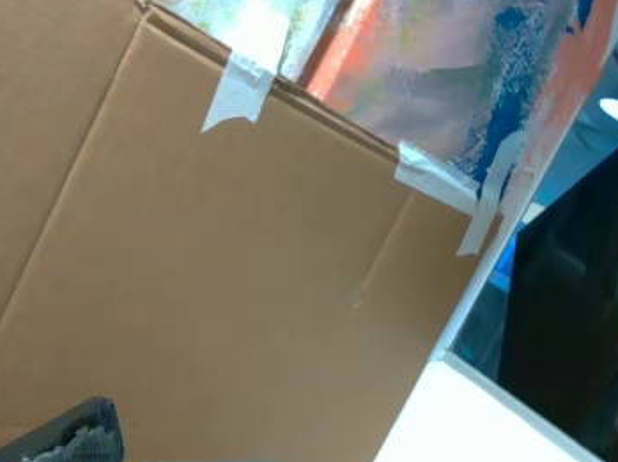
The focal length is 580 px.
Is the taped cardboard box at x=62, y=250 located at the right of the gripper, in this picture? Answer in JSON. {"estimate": false}
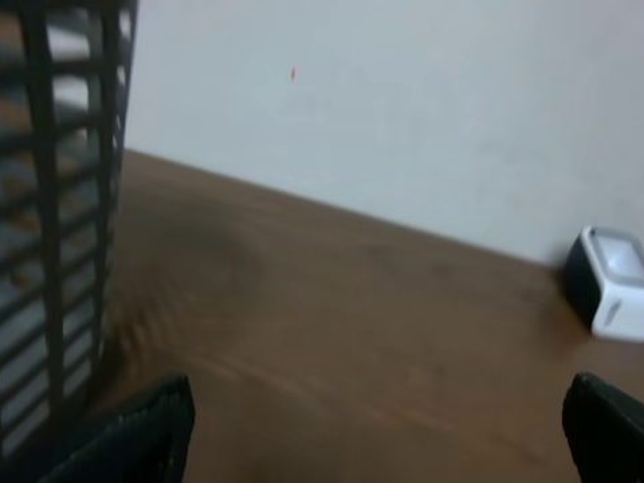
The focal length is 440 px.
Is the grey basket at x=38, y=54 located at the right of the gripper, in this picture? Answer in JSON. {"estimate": false}
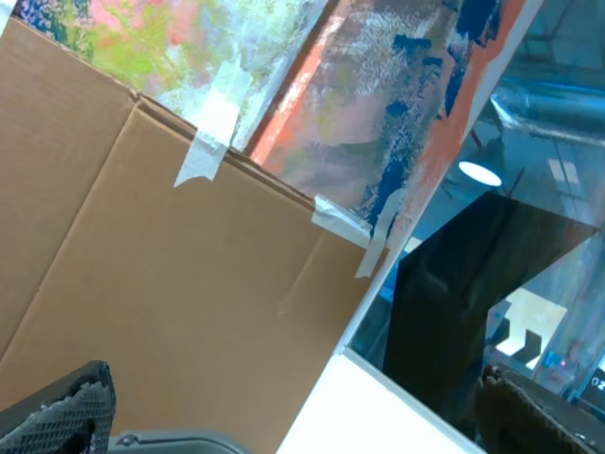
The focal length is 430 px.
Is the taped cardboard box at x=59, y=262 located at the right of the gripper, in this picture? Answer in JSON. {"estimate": false}
